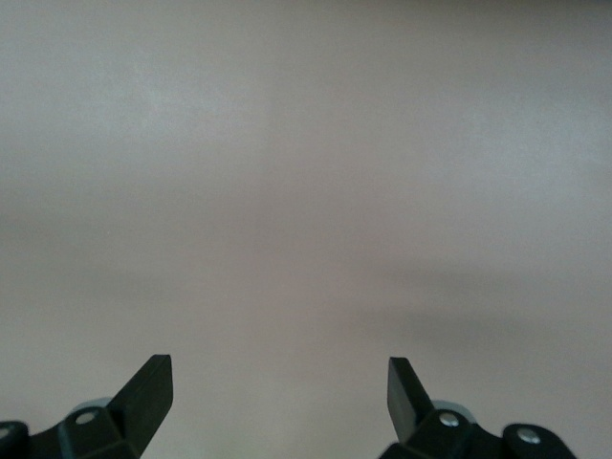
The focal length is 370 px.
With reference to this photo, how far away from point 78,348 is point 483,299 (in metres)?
0.644

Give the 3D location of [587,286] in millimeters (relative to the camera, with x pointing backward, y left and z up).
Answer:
(-558, -426, -84)

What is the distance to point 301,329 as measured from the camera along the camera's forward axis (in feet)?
1.901

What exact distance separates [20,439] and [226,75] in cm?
50.2

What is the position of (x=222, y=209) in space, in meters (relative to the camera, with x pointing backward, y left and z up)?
(-0.551, 0.128, 0.031)

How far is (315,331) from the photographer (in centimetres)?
57.9

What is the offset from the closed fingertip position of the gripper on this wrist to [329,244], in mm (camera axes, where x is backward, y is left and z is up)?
(-392, -42, 40)

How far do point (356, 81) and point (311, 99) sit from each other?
67 mm

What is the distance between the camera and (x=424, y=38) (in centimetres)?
50.5

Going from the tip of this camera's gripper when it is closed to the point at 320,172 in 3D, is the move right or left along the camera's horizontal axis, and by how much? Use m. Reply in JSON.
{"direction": "right", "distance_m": 0.029}

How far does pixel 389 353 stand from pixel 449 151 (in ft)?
1.052

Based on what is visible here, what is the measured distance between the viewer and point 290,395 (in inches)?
23.57

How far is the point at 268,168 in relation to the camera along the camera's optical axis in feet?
1.769

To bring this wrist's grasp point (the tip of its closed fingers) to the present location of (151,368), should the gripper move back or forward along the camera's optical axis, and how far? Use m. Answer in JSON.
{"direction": "back", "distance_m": 0.029}

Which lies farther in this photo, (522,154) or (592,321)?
(592,321)

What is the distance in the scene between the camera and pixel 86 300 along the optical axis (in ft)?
1.893

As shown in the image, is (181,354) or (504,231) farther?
(181,354)

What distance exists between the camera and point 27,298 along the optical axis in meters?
0.578

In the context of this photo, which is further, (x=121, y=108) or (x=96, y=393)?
(x=96, y=393)

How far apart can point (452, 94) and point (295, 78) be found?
0.730 ft

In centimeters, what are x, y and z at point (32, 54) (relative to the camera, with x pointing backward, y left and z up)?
(-51.7, 38.8, 24.8)

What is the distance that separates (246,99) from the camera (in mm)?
523

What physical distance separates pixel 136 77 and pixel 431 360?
2.006 ft

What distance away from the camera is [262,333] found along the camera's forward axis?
0.582m

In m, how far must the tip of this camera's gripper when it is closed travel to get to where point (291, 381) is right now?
0.468
